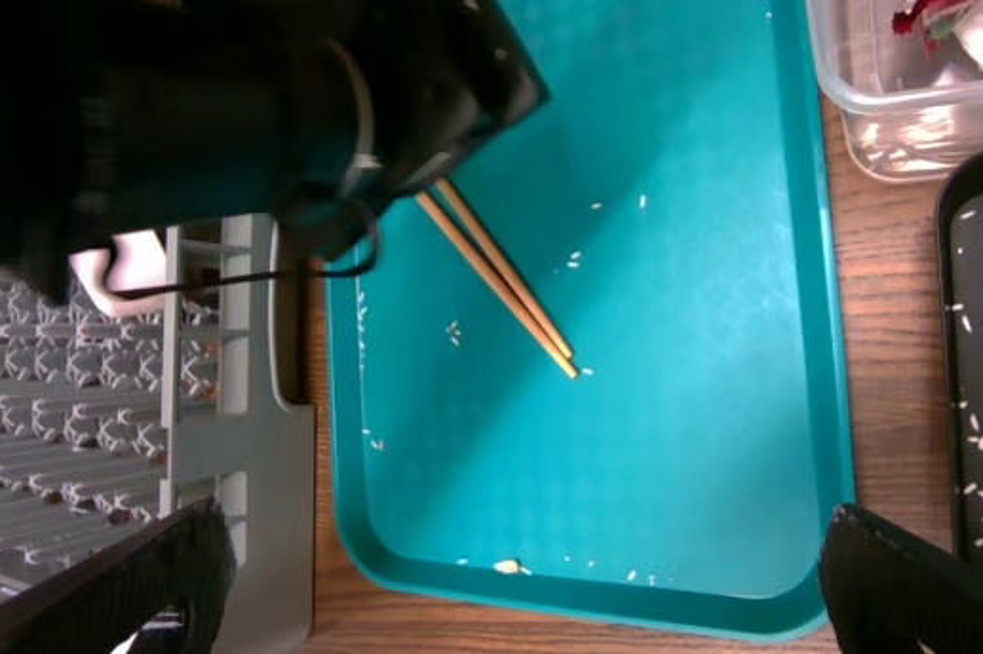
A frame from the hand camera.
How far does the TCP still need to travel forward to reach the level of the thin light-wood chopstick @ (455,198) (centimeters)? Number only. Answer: 29.2
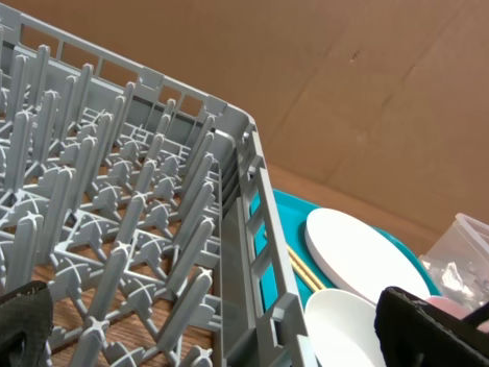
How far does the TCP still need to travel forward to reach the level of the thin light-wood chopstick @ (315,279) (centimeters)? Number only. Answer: 22.7
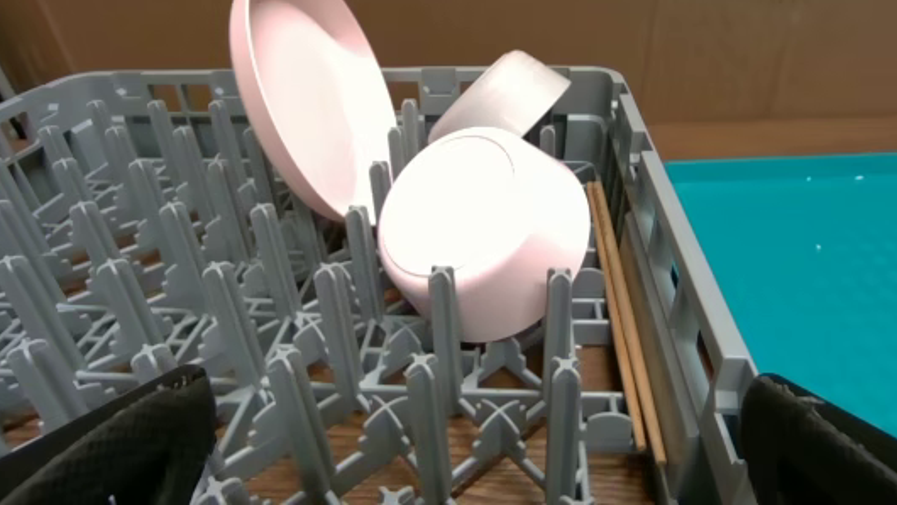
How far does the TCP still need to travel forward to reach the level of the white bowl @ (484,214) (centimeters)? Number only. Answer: 16.4
